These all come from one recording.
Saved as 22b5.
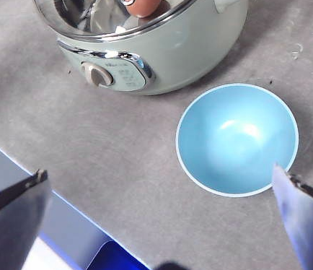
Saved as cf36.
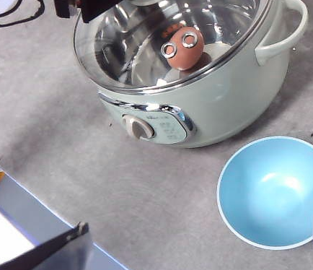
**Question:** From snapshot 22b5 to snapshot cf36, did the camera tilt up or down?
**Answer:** up

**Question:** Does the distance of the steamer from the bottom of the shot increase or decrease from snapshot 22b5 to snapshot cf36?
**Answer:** decrease

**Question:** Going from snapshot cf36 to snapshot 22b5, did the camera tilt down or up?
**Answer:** down

